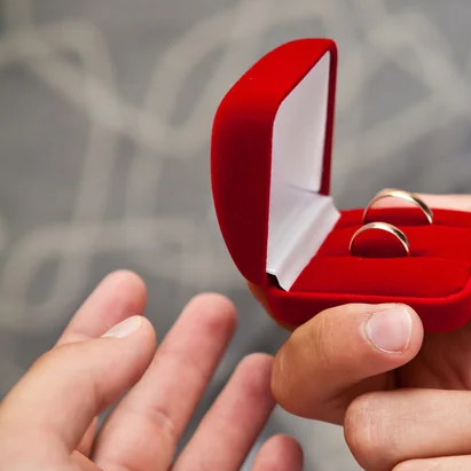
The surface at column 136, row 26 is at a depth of 43 centimetres.
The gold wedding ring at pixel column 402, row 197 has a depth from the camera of 36 centimetres.
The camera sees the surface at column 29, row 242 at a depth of 43 centimetres.
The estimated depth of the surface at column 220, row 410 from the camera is 41 centimetres.
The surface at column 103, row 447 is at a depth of 38 centimetres.
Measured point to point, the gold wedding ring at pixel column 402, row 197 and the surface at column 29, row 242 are 15 centimetres apart.
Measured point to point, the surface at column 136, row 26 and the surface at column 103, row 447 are 15 centimetres apart.
